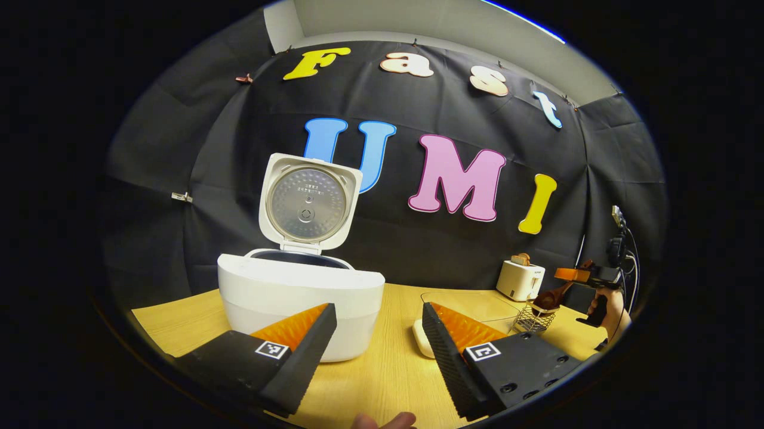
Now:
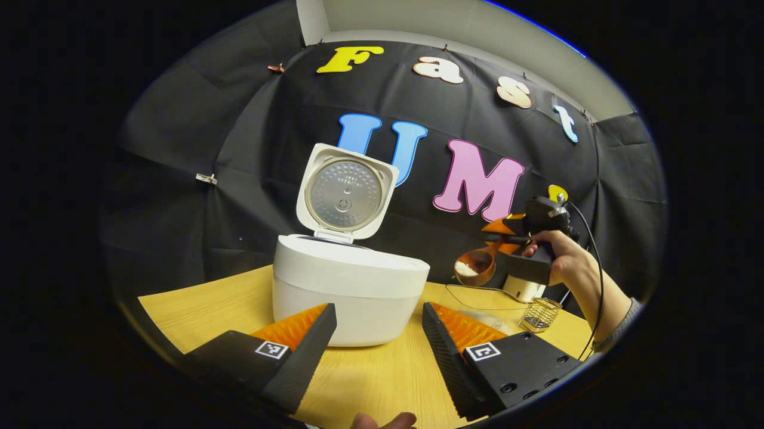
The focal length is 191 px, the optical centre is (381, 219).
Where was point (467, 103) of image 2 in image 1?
[438, 96]
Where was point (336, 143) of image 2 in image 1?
[303, 150]
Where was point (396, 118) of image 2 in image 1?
[363, 118]
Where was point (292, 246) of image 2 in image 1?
[231, 268]
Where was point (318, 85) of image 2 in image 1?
[284, 92]
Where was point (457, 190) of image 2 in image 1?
[434, 189]
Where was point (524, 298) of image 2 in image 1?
[519, 297]
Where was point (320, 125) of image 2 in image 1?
[287, 133]
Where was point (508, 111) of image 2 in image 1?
[484, 100]
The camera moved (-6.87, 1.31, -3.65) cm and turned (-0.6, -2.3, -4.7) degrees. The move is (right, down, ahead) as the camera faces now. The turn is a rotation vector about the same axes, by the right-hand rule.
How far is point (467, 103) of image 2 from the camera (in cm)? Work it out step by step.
In image 1: (438, 96)
Lens distortion: too large to triangulate
Estimated depth ~ 60.6 cm
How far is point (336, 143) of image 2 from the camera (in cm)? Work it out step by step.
In image 1: (303, 150)
Lens distortion: too large to triangulate
Estimated depth ~ 69.0 cm
